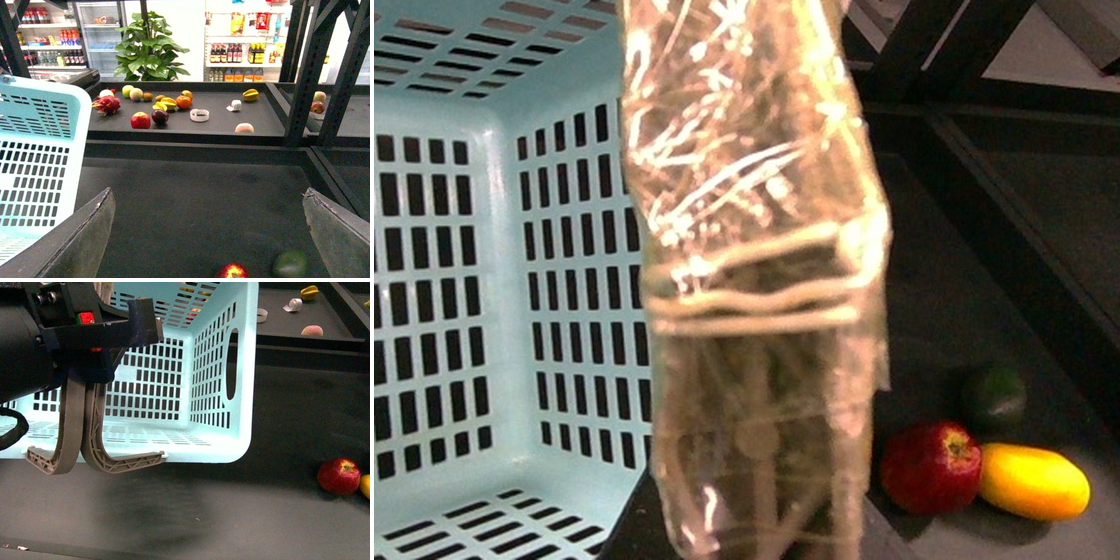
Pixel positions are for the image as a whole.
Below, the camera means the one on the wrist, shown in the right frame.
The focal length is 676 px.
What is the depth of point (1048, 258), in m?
0.828
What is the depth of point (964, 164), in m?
0.916
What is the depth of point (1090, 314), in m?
0.781
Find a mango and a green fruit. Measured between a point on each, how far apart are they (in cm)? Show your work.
Mango: pixel (1034, 481), depth ≈ 59.6 cm
Green fruit: pixel (997, 395), depth ≈ 66.3 cm
Difference across the image ≈ 6.5 cm
Depth difference = 66.3 - 59.6 = 6.7 cm
Straight-line distance = √(difference across the image² + depth difference²) = √(6.5² + 6.7²) = 9.3 cm
